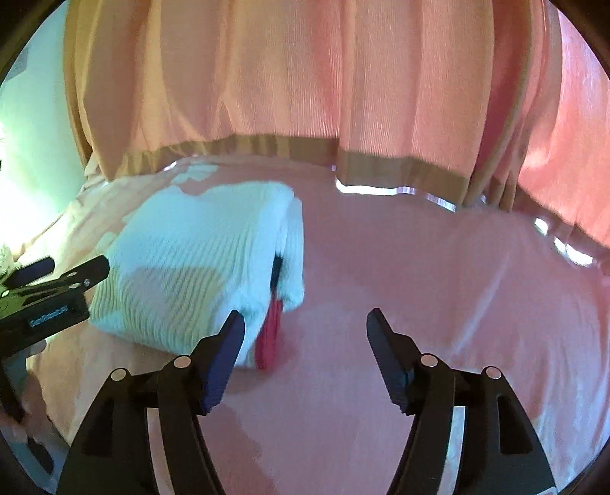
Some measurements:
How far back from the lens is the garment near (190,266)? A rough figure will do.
0.19 meters
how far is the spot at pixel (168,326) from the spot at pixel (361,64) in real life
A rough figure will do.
0.42 meters
